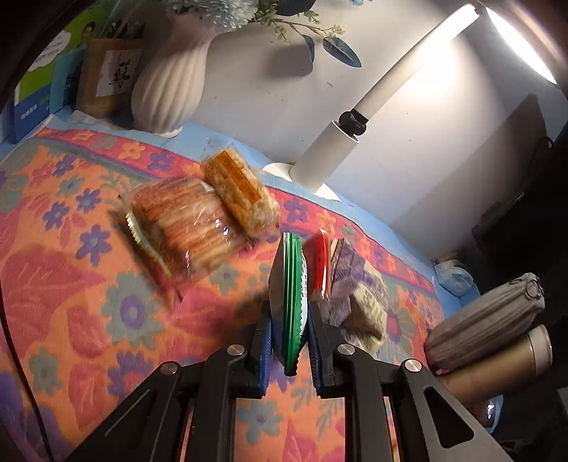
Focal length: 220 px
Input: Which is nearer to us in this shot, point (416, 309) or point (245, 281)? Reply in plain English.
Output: Point (245, 281) sits closer.
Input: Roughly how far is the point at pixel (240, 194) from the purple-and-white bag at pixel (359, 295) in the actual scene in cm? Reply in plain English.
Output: roughly 11.9 cm
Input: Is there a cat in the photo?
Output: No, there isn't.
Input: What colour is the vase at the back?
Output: The vase is white.
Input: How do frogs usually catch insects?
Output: Frogs usually catch insects by flicking out their sticky tongues.
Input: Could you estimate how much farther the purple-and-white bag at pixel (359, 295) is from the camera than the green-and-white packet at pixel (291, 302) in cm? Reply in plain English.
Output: Looks like 6.4 cm.
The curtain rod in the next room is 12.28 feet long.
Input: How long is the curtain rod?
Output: 12.28 feet
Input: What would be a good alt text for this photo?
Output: A robot gripper reaches toward a group of packaged items on a brightly patterned cloth.
